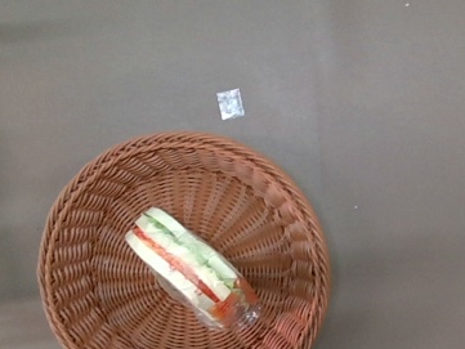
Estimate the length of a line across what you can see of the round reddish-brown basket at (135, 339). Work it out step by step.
True span ≈ 29.4 cm
Opposite edges: (39, 273), (329, 273)
Span in the image = 329 - 39 = 290 px
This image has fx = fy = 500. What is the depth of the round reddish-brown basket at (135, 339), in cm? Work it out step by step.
Depth = focal length × true span / span in the image = 500 × 29.4 / 290 = 50.7 cm
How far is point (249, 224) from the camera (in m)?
0.543
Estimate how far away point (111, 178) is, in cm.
50.8
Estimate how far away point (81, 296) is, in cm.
53.7
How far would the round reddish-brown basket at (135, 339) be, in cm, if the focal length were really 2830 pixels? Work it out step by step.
Depth = focal length × true span / span in the image = 2830 × 29.4 / 290 = 286.9 cm
